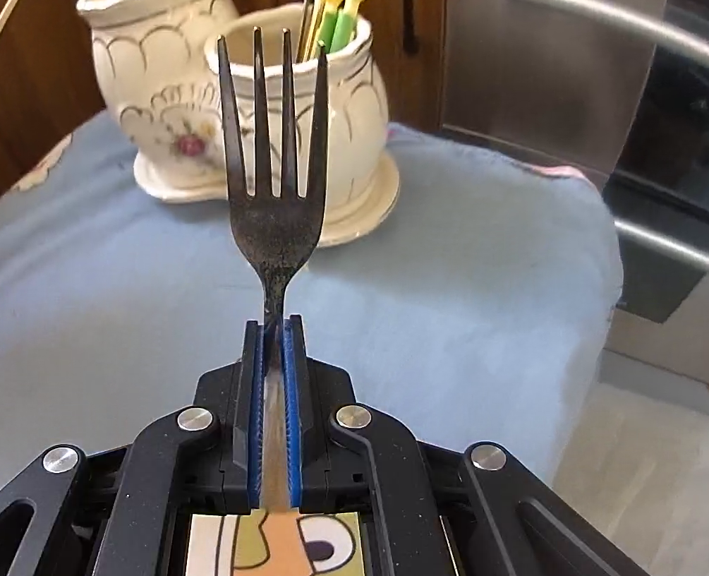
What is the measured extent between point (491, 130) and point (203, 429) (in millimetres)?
438

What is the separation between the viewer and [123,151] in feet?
0.987

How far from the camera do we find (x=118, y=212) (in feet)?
0.883

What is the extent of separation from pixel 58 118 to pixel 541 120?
608mm

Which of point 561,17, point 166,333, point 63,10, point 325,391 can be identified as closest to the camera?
point 325,391

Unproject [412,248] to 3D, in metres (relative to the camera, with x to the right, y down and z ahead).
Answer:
(0.034, -0.022, 0.249)

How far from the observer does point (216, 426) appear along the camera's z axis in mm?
78

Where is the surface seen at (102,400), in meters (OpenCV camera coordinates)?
(-0.129, 0.064, 0.197)

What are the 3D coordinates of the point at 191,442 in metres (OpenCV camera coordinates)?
(-0.029, 0.029, 0.073)

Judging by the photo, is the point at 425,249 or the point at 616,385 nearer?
the point at 425,249

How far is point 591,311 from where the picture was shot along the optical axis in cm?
22.4

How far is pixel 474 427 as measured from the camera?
0.632 ft

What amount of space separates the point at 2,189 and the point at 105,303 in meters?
0.384

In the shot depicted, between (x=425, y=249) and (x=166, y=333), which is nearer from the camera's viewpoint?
(x=166, y=333)

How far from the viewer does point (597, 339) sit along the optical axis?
0.719 feet

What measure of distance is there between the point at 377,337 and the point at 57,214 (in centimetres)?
25.0

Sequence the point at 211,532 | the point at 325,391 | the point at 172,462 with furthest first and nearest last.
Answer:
the point at 211,532 → the point at 325,391 → the point at 172,462

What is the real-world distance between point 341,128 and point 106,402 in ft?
0.598

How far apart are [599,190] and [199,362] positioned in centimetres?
43.3

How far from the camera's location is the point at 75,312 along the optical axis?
22.6 cm

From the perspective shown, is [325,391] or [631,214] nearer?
[325,391]

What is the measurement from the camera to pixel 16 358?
205mm

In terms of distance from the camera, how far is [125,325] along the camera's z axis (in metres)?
0.223
